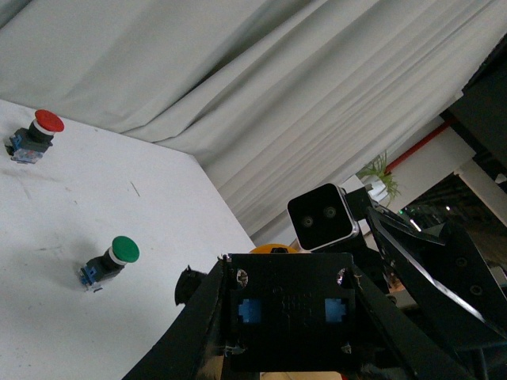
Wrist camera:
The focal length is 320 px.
If the red button at (48, 120) were nudged slightly to the right in the image, would the gap between it and the cap at (125, 249) in the photo shrink?
Answer:
Yes.
If the arm must approach the red button at (48, 120) from the side without crossing over the cap at (125, 249) in the image, should it come from the right or left?
Answer:
Left.
With image rows numbered from the top starting at zero, is the row number of the red button at (48, 120) larger than that of the cap at (125, 249)?
Answer:
No.
